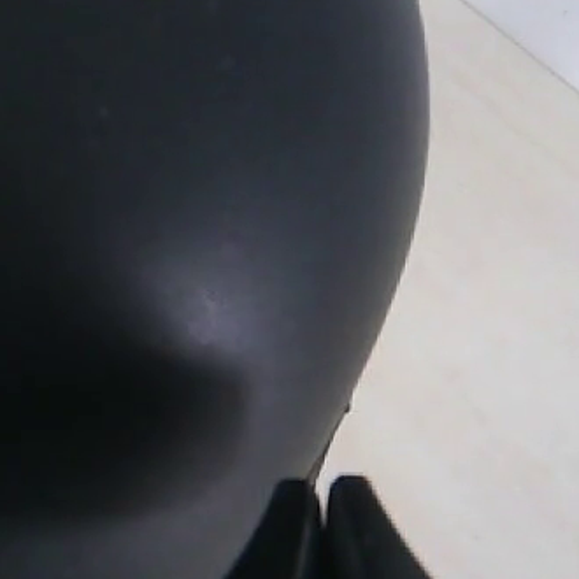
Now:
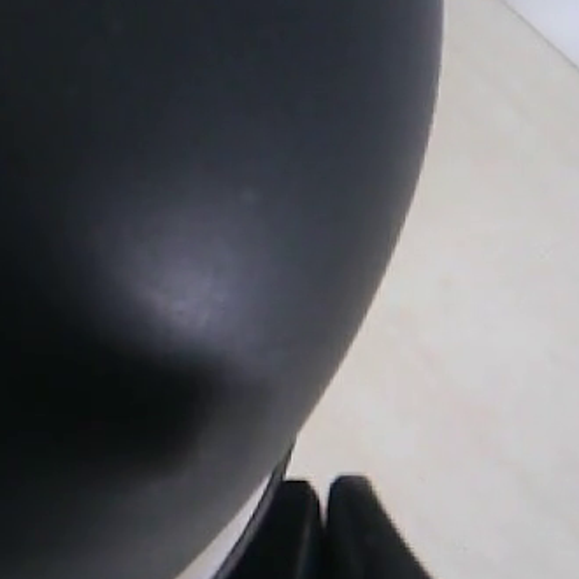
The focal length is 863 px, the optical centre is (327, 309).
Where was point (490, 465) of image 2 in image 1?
[546, 524]
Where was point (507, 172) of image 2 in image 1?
[556, 232]
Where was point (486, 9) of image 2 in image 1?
[531, 76]
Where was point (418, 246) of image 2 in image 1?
[468, 306]
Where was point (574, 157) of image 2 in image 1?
out of view
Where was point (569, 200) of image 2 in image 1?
out of view
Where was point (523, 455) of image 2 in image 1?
out of view
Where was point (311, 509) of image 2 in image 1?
on the gripper
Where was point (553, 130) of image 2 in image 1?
out of view
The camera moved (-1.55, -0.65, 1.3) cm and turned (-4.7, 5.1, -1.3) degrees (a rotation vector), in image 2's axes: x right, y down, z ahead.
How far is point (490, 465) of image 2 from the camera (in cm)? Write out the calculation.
Same point in image 1: (546, 524)
Lens distortion: small
Corrected for the turn = (546, 524) rotated by (4.7, -5.1, 1.3) degrees = (459, 451)
Disparity in x = 459 - 490 = -31 px
Pixels from centre = 459 - 327 = 132 px
Depth = (focal length · move right - pixels from centre · move ahead) / disparity = (863 · (-1.55) - 132 · 1.3) / (-31) = (-1337.65 - 171.6) / (-31) = -1509.25 / (-31) = 48.7 cm
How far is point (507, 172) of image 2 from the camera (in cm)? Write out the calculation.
Same point in image 1: (556, 232)
Lens distortion: small
Corrected for the turn = (556, 232) rotated by (4.7, -5.1, 1.3) degrees = (480, 166)
Disparity in x = 480 - 507 = -27 px
Pixels from centre = 480 - 327 = 153 px
Depth = (focal length · move right - pixels from centre · move ahead) / disparity = (863 · (-1.55) - 153 · 1.3) / (-27) = (-1337.65 - 198.9) / (-27) = -1536.55 / (-27) = 56.9 cm
